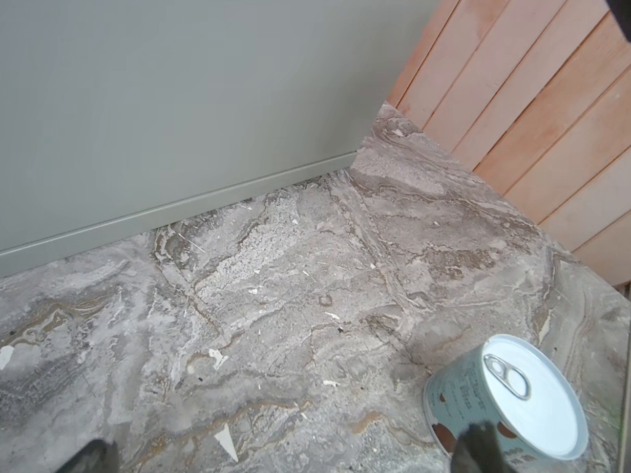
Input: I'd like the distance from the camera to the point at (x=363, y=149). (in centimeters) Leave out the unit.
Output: 49.4
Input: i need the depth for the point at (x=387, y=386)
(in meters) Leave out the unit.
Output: 0.263
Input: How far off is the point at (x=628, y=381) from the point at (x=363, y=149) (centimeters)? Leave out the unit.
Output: 38.3
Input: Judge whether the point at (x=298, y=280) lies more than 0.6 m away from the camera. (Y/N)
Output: N
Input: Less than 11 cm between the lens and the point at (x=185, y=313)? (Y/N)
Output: N
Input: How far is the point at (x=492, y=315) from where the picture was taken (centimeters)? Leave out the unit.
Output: 37.3
